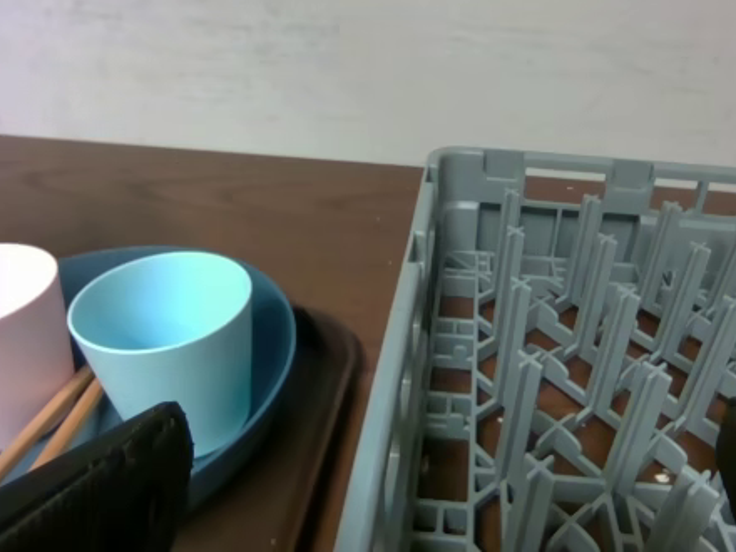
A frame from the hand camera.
When adding a border on one side to centre the light blue cup, which side is left without a border, left or right?
Answer: right
Suppose a sheet of paper hides the photo's left half. Would most of the light blue cup be hidden?
Answer: yes
